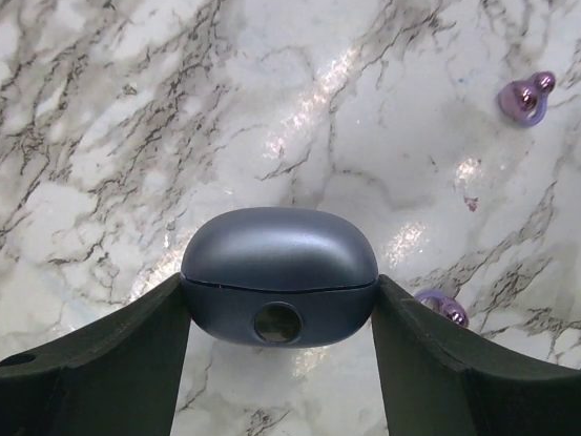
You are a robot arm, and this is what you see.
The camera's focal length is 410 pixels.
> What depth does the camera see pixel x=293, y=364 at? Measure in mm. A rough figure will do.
Approximately 208 mm
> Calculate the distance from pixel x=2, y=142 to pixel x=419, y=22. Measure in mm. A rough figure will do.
Approximately 217 mm
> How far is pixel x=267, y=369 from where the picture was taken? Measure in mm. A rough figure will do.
Approximately 207 mm
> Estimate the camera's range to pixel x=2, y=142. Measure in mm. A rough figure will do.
Approximately 202 mm
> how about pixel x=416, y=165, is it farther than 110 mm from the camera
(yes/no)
Yes
